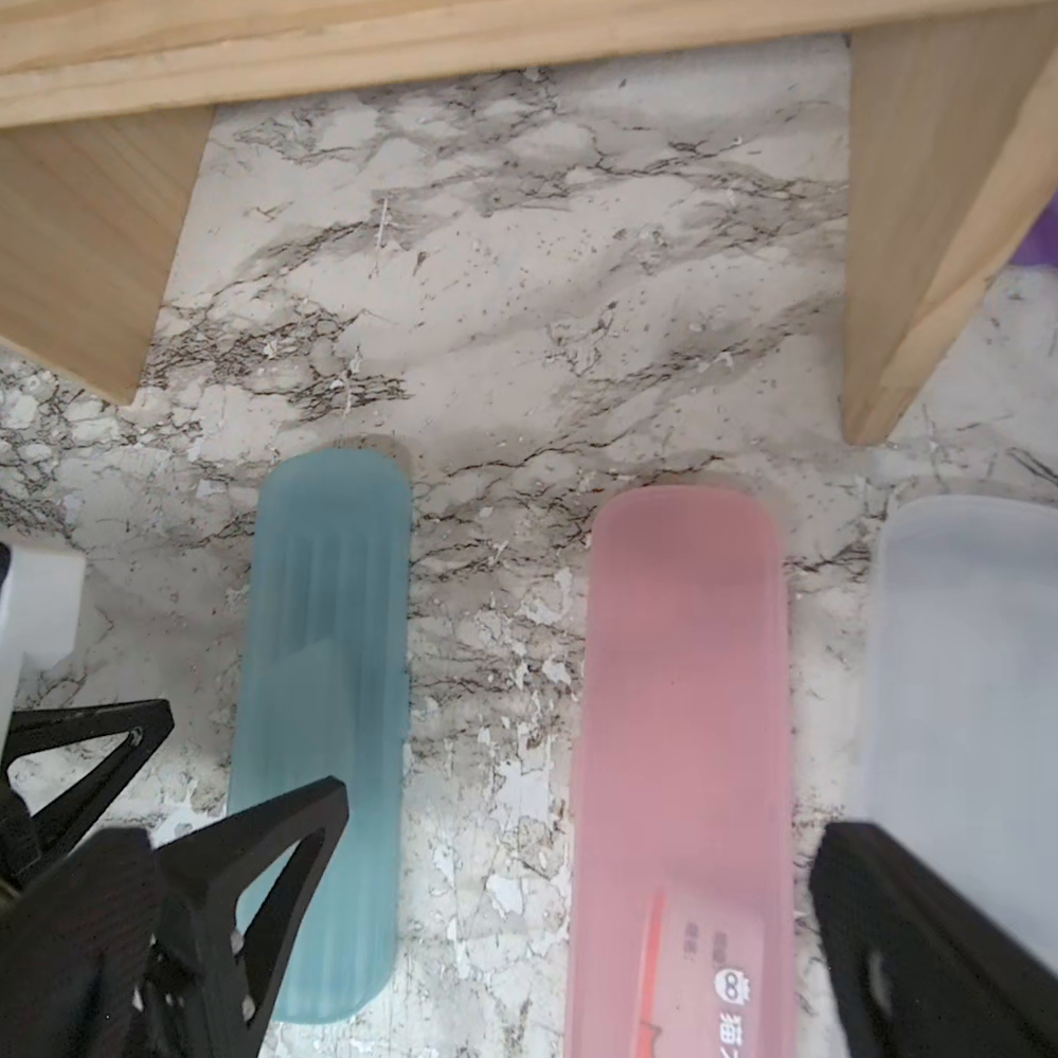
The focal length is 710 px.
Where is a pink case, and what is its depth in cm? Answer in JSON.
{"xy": [681, 996], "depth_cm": 24.7}
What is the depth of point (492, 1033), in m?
0.273
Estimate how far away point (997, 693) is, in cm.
24.4
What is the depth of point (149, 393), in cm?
41.4
